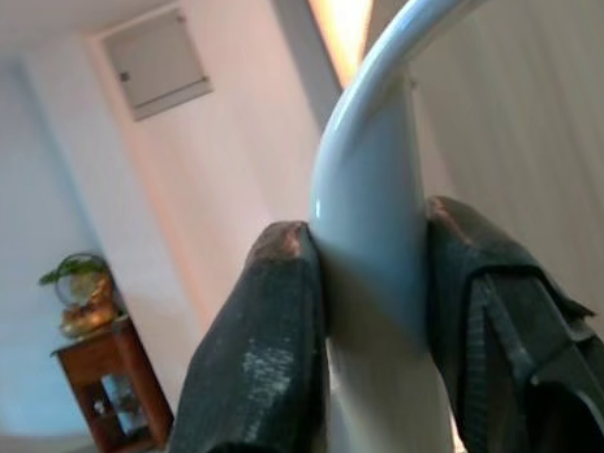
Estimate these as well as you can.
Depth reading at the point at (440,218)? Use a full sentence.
In this image, the depth of the point at (440,218) is roughly 8.5 centimetres.
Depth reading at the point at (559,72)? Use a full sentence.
In this image, the depth of the point at (559,72) is roughly 74.2 centimetres.
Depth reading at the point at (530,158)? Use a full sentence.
In this image, the depth of the point at (530,158) is roughly 74.9 centimetres.
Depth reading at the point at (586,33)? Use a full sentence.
In this image, the depth of the point at (586,33) is roughly 73.8 centimetres.
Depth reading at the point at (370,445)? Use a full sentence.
In this image, the depth of the point at (370,445) is roughly 9.4 centimetres.
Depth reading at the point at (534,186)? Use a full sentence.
In this image, the depth of the point at (534,186) is roughly 75.4 centimetres.
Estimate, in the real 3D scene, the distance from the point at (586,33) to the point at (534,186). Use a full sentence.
The distance separating the point at (586,33) and the point at (534,186) is roughly 22.7 centimetres.
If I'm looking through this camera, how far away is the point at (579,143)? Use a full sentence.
The depth of the point at (579,143) is 74.6 centimetres.
